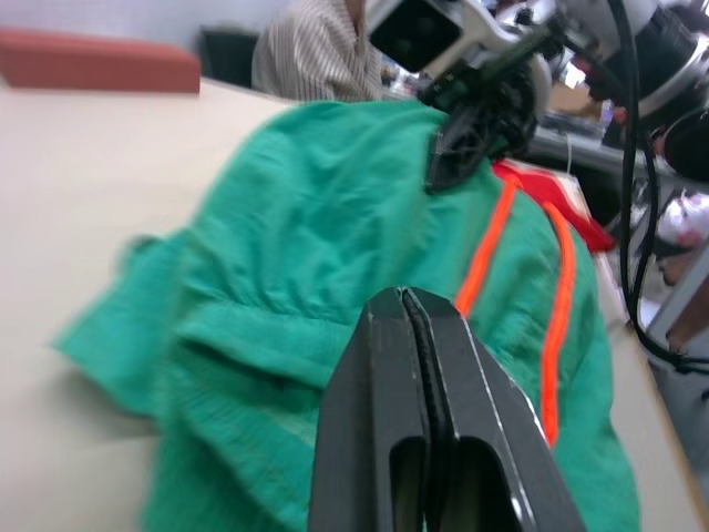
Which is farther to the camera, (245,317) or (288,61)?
(288,61)

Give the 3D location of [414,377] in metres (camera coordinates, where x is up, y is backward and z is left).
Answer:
(-0.016, -0.064, -0.009)

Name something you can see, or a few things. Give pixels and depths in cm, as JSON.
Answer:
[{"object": "waistband", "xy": [288, 333], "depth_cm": 13.0}]

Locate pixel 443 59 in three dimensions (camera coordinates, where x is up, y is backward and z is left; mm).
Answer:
(117, -247, -51)

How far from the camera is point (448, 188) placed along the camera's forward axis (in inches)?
7.87

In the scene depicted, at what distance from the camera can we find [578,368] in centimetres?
18.6

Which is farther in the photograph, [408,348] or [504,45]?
[504,45]

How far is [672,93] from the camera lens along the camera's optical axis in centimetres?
28.5

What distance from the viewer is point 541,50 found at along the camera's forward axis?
231 mm

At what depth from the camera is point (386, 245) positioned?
0.17 meters

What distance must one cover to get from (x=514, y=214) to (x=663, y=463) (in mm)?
143

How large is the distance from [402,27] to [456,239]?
5.29 inches

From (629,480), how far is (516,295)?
84 mm

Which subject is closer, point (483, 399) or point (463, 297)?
point (483, 399)

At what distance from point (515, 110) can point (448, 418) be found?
0.23 m

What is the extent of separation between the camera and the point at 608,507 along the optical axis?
0.508 ft

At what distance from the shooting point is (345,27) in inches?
38.76

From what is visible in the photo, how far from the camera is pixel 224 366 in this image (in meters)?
0.13
